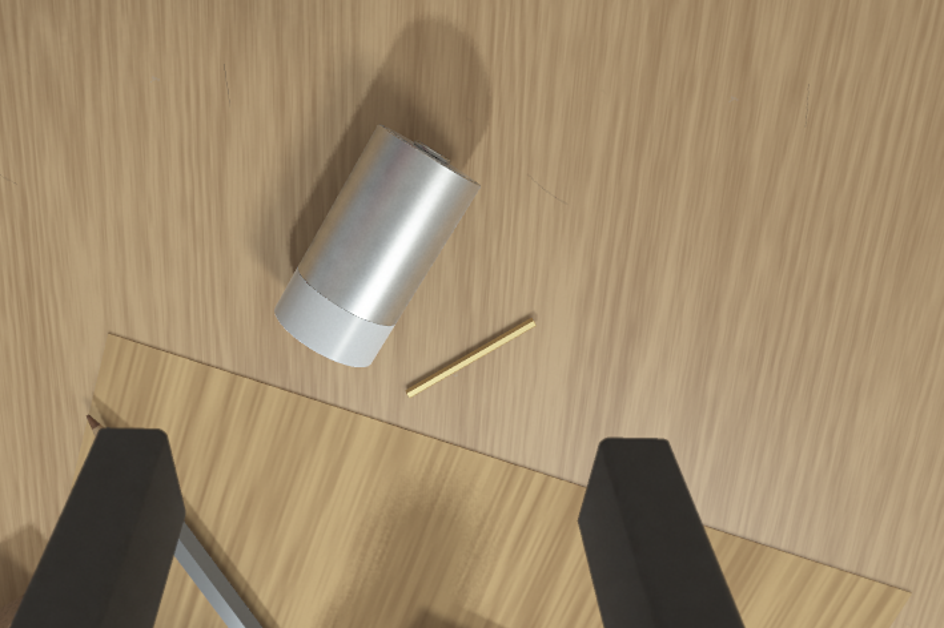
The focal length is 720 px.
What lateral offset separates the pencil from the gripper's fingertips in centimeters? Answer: Best guess: 5.9 cm left.
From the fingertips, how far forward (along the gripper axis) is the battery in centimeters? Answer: Approximately 8.7 cm.
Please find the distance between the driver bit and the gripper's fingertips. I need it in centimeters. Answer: Close to 12.0 cm.
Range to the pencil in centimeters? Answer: It's roughly 24.7 cm from the lens.
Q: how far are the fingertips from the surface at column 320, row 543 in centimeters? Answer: 15.1 cm from the fingertips.
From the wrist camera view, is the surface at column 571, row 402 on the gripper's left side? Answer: No
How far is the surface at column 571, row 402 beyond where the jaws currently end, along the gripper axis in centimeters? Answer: The surface at column 571, row 402 is 9.7 cm ahead.
